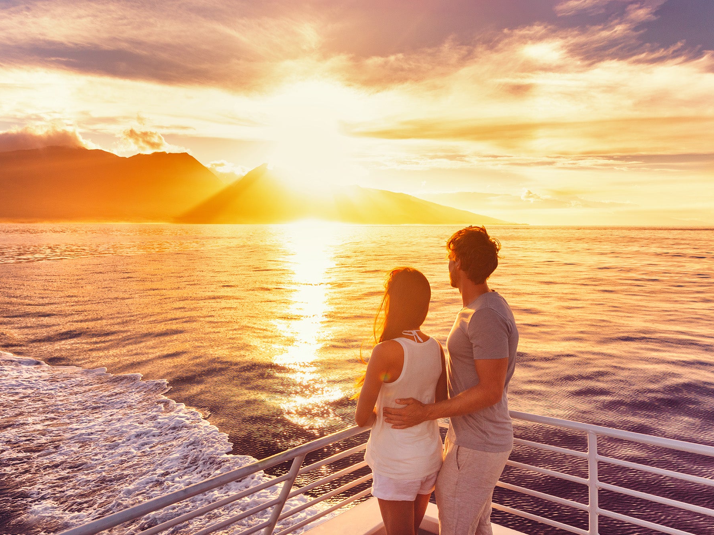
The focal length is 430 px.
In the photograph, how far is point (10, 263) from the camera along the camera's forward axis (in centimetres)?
3911

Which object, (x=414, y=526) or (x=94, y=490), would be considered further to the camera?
(x=94, y=490)

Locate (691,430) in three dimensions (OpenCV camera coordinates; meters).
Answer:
(7.30, 3.56, 9.59)

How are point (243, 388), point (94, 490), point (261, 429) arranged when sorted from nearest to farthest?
point (94, 490) < point (261, 429) < point (243, 388)

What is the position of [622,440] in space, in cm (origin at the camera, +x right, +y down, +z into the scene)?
(602, 392, 994)

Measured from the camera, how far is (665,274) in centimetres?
3788

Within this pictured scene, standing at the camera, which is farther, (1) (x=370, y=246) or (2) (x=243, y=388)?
(1) (x=370, y=246)

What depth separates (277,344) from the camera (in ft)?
52.3

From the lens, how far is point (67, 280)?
1163 inches

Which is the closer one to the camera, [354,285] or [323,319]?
[323,319]

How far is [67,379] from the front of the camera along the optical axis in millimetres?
11382

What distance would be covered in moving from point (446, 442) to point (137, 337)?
16075mm

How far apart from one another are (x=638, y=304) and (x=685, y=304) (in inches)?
107

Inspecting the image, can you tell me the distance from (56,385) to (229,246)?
58089mm

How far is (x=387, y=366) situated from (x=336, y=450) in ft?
23.9

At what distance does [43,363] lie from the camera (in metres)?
12.7

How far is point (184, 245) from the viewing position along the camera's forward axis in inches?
2715

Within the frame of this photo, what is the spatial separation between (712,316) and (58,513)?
25.9 meters

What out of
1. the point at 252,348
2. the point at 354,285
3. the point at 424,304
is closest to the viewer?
the point at 424,304

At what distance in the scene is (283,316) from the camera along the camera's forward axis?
2024 centimetres

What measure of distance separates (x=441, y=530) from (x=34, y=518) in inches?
258

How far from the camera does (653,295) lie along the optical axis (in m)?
26.9

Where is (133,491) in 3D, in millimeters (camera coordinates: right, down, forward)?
(-3441, 3453, 6608)
